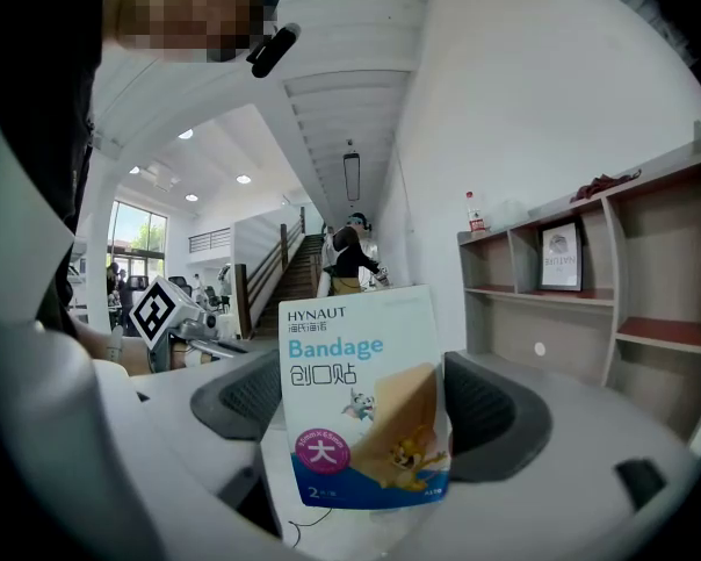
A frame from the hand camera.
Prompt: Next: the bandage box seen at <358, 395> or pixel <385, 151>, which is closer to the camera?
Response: the bandage box seen at <358, 395>

